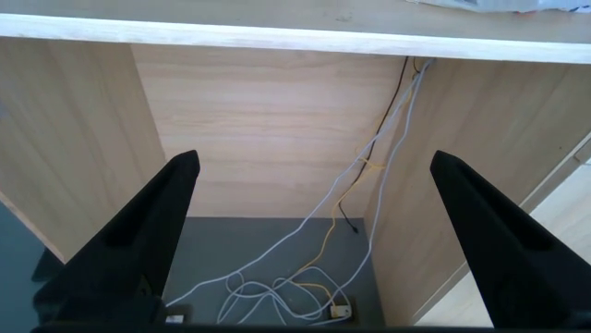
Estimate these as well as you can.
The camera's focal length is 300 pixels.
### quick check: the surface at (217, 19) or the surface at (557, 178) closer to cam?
the surface at (217, 19)

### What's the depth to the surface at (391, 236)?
~97.3 cm

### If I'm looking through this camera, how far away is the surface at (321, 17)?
~28.5 cm

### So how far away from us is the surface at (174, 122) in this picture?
~90.5 cm

